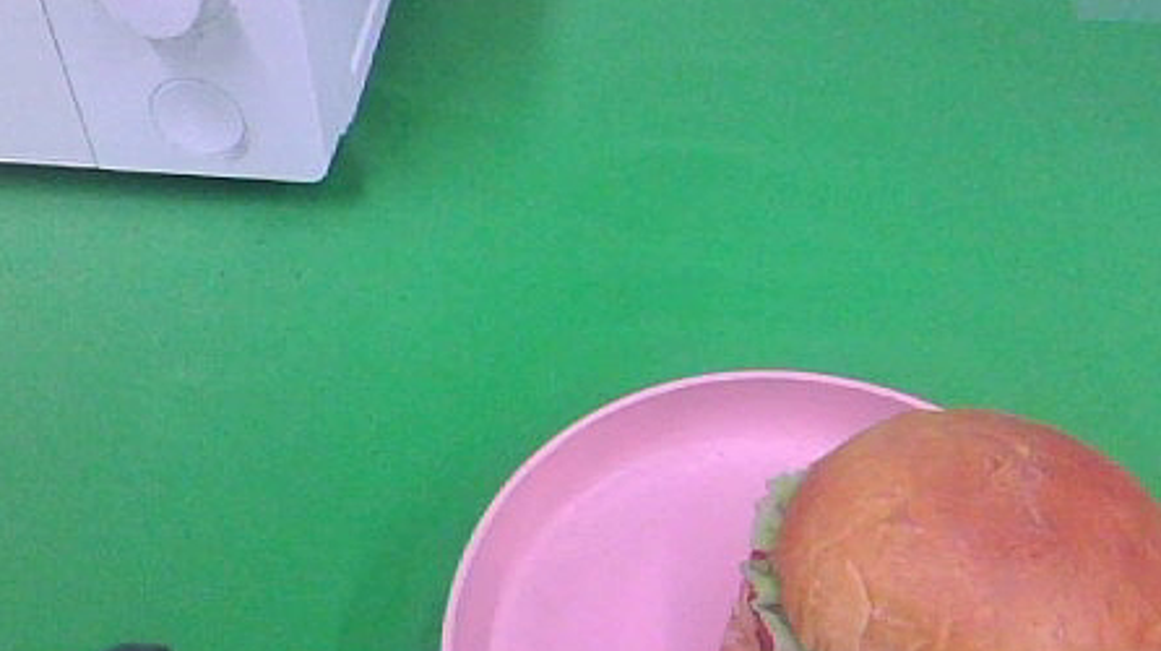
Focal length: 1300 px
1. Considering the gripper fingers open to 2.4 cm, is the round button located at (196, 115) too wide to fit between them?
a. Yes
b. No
a.
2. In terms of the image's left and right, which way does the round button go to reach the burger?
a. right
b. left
a.
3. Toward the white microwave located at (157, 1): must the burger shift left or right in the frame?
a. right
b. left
b.
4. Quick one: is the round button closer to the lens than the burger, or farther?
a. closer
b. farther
b.
